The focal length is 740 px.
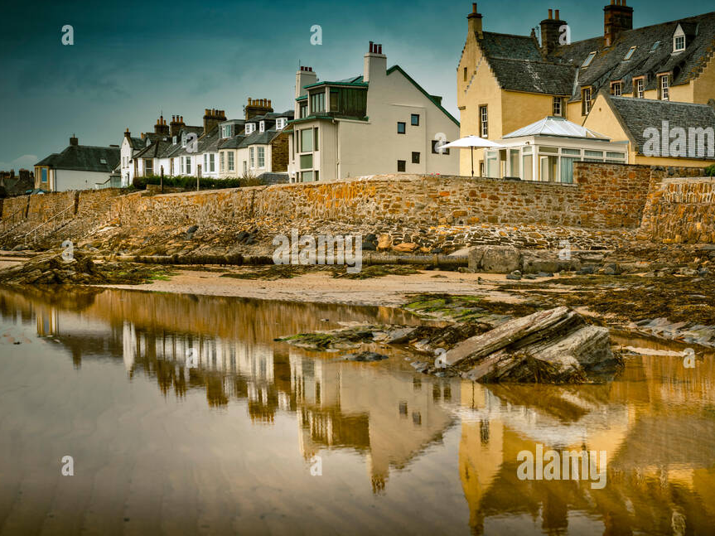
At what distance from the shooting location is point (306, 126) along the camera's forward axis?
46.1 m

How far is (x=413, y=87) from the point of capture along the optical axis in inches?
1913

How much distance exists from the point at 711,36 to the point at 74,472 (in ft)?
138

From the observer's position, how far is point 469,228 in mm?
25749

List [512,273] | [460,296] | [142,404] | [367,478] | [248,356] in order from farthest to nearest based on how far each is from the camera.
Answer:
[512,273] → [460,296] → [248,356] → [142,404] → [367,478]

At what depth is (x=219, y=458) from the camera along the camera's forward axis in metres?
5.49

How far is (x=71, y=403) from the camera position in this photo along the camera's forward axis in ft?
23.2

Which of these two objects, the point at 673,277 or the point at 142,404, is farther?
the point at 673,277

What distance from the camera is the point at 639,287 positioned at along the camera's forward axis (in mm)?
16986

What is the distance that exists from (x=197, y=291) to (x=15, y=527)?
15289mm

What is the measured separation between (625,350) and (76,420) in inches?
282

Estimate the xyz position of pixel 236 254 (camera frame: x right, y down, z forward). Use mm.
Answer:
(-4581, -499, 27943)

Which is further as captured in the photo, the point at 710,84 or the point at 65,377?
the point at 710,84

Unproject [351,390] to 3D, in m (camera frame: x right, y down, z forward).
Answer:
(-0.06, 1.30, 7.88)

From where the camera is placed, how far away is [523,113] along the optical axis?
1736 inches

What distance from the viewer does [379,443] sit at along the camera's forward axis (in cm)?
602

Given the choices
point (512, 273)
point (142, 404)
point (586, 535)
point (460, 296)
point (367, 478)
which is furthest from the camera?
point (512, 273)

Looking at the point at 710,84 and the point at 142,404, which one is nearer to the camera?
the point at 142,404

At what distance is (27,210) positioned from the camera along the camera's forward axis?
192ft

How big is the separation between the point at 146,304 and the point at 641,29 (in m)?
38.8

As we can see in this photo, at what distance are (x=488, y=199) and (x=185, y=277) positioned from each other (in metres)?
11.0

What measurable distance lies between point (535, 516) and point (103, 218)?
152ft

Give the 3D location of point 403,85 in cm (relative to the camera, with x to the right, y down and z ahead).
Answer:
(292, -1162, 4806)
